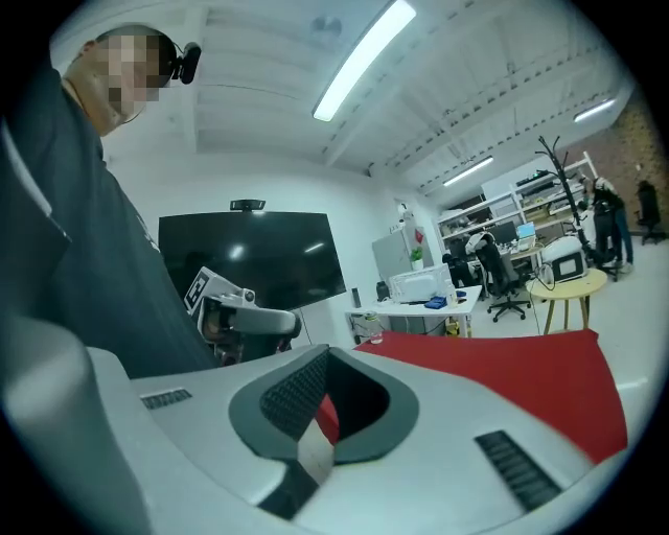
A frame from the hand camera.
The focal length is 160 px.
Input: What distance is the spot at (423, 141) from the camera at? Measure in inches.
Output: The range from the camera to the spot at (423, 141) is 77.9 in.
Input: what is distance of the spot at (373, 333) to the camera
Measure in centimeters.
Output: Along the camera's viewing axis, the spot at (373, 333) is 80.7 cm out.
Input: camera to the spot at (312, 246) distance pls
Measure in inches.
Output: The spot at (312, 246) is at a depth of 48.0 in.
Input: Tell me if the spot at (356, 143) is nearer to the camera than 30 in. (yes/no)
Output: No.
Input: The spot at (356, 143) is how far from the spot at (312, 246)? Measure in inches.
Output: A straight line from the spot at (312, 246) to the spot at (356, 143) would be 73.9 in long.
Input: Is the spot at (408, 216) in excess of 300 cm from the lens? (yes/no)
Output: No.
